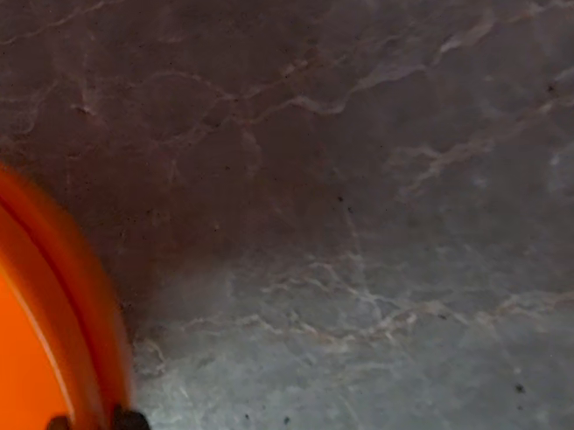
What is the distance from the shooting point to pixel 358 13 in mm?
156

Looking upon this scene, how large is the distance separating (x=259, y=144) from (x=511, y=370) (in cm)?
7.3

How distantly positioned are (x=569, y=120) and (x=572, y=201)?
17mm

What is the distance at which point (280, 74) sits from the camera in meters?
0.157

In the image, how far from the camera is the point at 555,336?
0.540 ft

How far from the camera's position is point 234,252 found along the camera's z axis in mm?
162

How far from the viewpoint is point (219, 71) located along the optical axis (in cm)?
15.7

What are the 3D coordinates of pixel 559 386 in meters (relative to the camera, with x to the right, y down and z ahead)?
(0.055, 0.033, 0.166)

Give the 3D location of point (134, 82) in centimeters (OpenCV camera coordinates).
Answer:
(-4.1, -3.4, 15.7)

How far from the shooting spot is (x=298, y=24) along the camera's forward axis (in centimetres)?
15.6

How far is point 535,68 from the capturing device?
0.519 feet

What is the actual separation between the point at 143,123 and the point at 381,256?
67mm

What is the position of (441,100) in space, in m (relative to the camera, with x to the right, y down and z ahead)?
(0.034, -0.027, 0.159)

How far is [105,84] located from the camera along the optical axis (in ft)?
0.513

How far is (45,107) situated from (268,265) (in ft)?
0.240

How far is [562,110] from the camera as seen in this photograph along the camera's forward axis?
0.159 m

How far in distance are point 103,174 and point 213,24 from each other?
0.049m

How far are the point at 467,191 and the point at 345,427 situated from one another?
2.40 inches
